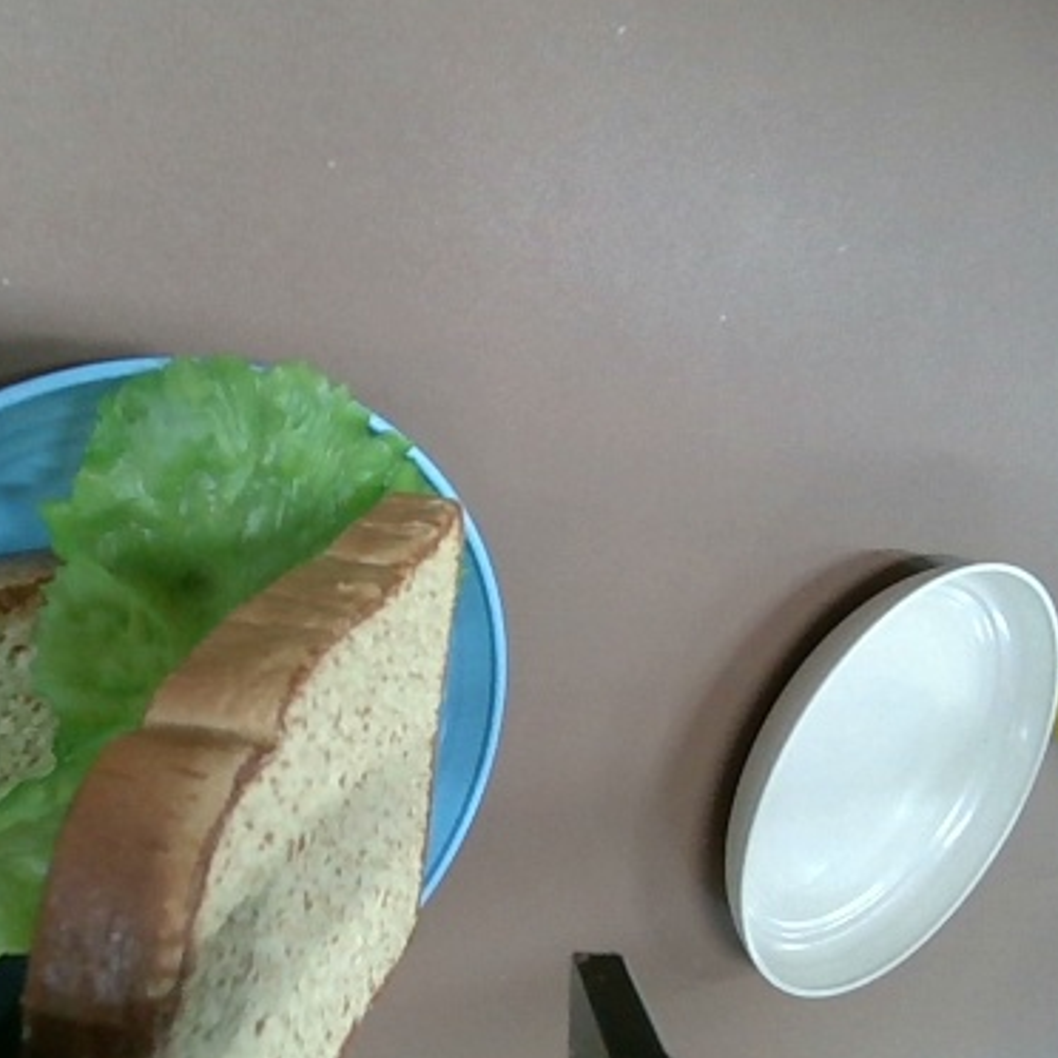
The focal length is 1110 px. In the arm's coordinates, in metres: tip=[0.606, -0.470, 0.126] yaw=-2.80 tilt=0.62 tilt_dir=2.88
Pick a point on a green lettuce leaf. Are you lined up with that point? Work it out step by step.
Green lettuce leaf: pixel (209, 484)
Going straight down, the gripper lands at: (312, 995)
Error right in the picture ≈ 0.030 m (as if seen from straight overhead; perspective puts the point's pixel left of the landing spot)
Error up in the picture ≈ 0.045 m
Picture right, in the arm's axes = (cos(yaw), sin(yaw)) = (cos(-2.80), sin(-2.80)) = (-0.942, -0.335)
Picture up, in the arm's axes = (-sin(yaw), cos(yaw)) = (0.335, -0.942)
Move = error right × picture right + error up × picture up = 0.030 × (-0.942, -0.335) + 0.045 × (0.335, -0.942) = (-0.013, -0.052) m
Target = tip + move = (0.606, -0.470) + (-0.013, -0.052) = (0.593, -0.522) m
Distance to move = √((-0.013)² + (-0.052)²) = 0.054 m
Lined up (within 0.02 m)? 0.054 ≥ 0.02, so no
